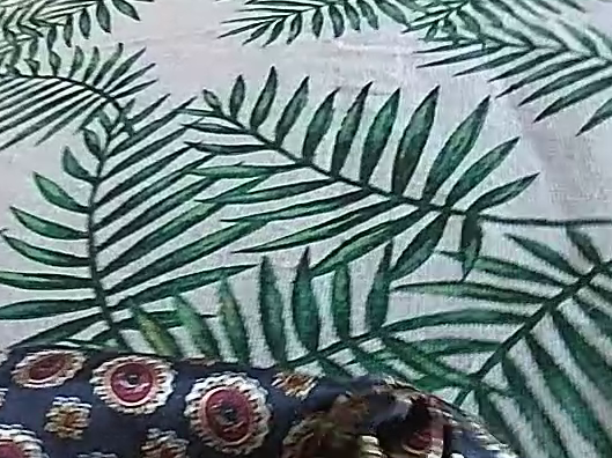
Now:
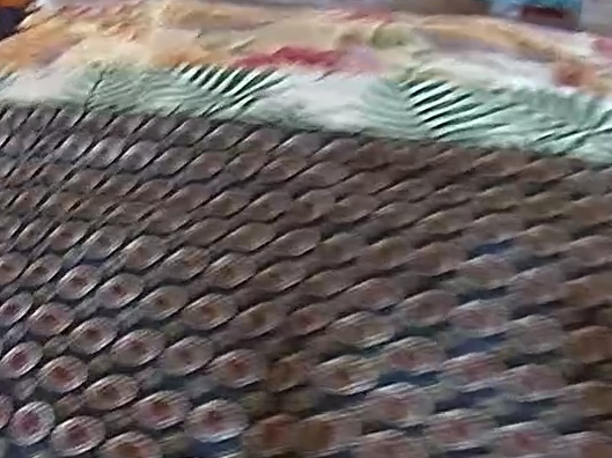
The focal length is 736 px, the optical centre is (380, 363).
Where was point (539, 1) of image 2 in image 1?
out of view
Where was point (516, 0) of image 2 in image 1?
out of view
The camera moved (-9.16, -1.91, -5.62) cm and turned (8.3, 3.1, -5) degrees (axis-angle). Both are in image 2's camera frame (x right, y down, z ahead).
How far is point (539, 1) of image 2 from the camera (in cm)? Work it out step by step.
Match in image 1: out of view, so can't triangulate
Depth by eye ≈ 169.8 cm
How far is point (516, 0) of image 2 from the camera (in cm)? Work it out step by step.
Match in image 1: out of view, so can't triangulate
Depth by eye ≈ 169.8 cm
